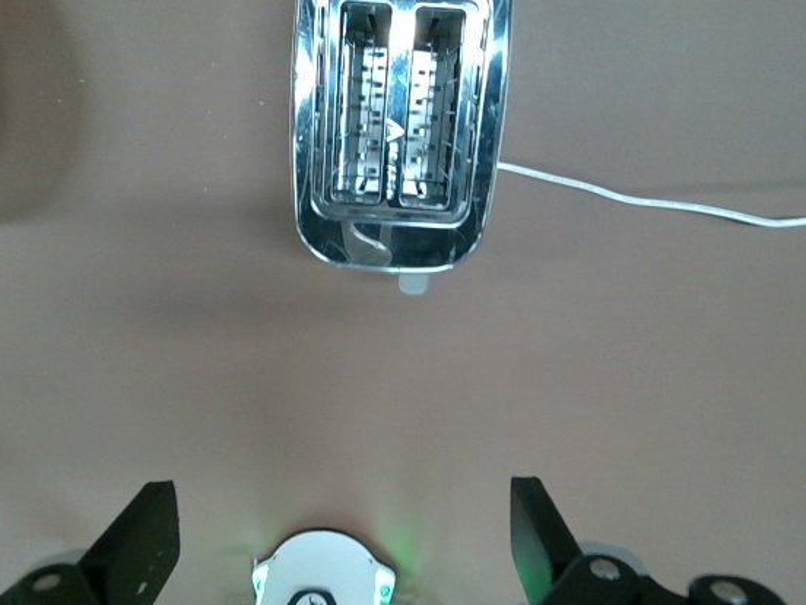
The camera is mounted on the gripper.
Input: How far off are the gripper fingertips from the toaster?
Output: Around 30.9 centimetres to the toaster.
